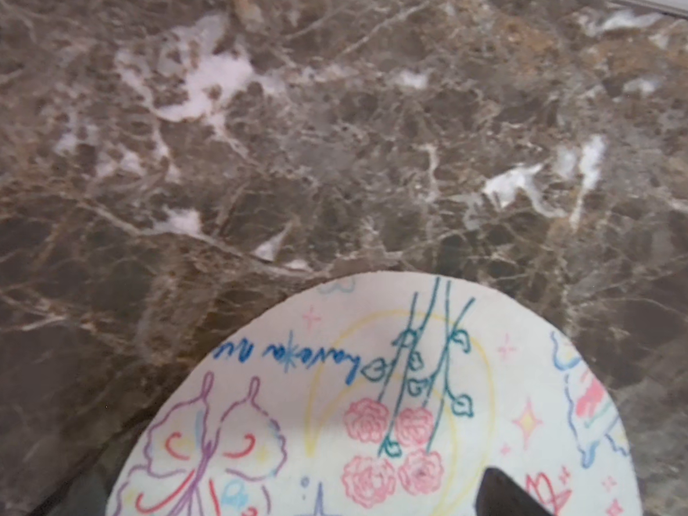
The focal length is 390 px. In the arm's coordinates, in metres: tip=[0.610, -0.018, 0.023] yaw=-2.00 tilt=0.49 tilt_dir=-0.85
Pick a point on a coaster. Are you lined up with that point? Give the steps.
Coaster: at (295, 493)
Spot straight below the gripper: (287, 474)
Error right in the image ≈ 0.002 m
Error up in the image ≈ -0.005 m
Image right, in the arm's axes = (cos(yaw), sin(yaw)) = (cos(-2.00), sin(-2.00)) = (-0.416, -0.909)
Image up, in the arm's axes = (-sin(yaw), cos(yaw)) = (0.909, -0.416)
Move = error right × image right + error up × image up = 0.002 × (-0.416, -0.909) + (-0.005) × (0.909, -0.416) = (-0.005, 0.000) m
New position = tip + move = (0.610, -0.018) + (-0.005, 0.000) = (0.605, -0.018) m
Distance to move = √((-0.005)² + 0.000²) = 0.005 m
Lined up (within 0.02 m)? 0.005 < 0.02, so yes
